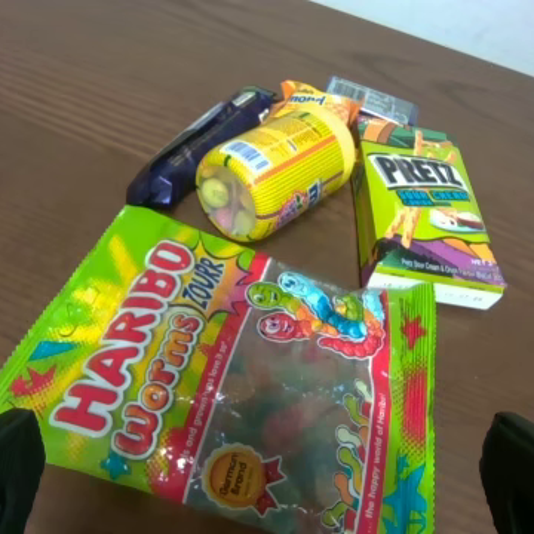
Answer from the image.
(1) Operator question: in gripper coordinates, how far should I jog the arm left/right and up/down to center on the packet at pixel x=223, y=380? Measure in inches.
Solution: Left by 0.6 inches and down by 2.5 inches
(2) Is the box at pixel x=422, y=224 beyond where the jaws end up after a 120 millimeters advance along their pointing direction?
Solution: Yes
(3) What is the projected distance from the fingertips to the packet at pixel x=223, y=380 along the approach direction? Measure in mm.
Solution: About 95 millimeters
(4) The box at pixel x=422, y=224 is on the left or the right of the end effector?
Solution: Right
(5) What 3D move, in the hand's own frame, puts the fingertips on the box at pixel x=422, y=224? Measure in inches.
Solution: Right by 3.8 inches, down by 1.2 inches and forward by 7.7 inches
